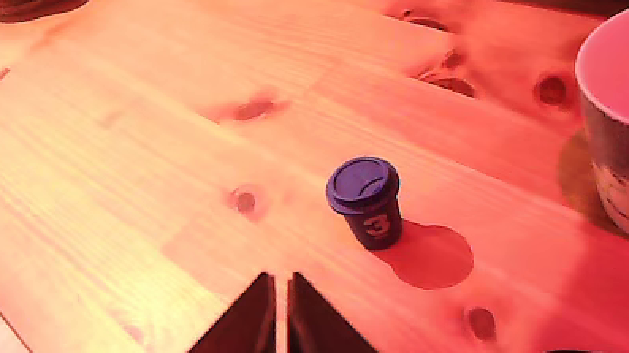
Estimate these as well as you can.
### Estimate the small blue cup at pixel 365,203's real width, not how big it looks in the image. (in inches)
Best guess: 1.3 inches.

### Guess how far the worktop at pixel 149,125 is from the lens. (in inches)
It's 20.9 inches away.

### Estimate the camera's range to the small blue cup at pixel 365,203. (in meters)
About 0.347 meters from the camera.

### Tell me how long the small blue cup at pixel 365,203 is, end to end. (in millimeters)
It measures roughly 48 millimeters.

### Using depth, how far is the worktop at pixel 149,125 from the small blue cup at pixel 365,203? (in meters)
About 0.231 meters apart.

